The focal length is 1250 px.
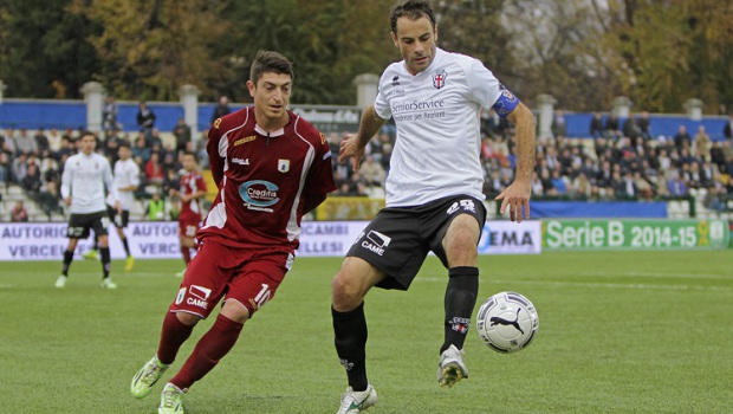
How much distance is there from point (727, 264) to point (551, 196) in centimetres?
757

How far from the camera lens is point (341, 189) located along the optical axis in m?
31.4

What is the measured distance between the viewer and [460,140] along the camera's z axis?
7.62m

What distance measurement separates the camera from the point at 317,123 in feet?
121

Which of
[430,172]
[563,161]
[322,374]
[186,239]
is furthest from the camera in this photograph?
[563,161]

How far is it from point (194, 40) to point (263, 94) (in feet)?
125

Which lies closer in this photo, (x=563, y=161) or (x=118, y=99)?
(x=563, y=161)

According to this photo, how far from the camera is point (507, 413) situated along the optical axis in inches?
303

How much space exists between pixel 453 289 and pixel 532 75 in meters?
51.7

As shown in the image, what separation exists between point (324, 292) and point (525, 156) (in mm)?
11027

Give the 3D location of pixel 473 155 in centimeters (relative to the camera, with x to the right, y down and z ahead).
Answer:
(66, -32, 771)

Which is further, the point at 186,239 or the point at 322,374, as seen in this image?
the point at 186,239

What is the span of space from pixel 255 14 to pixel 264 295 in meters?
39.4

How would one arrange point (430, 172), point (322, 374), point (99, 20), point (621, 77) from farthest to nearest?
1. point (621, 77)
2. point (99, 20)
3. point (322, 374)
4. point (430, 172)

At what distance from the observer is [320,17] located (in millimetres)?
46594

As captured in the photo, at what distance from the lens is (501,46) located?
53562 millimetres

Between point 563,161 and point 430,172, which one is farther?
point 563,161

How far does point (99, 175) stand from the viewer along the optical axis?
60.5 feet

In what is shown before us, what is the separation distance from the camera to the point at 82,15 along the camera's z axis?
153 feet

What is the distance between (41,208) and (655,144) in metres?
21.1

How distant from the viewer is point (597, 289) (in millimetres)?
19125

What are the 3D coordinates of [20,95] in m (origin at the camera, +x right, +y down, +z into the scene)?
(-13.36, -4.32, 48.34)

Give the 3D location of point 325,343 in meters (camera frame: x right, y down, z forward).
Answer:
(-0.38, 1.29, 11.80)
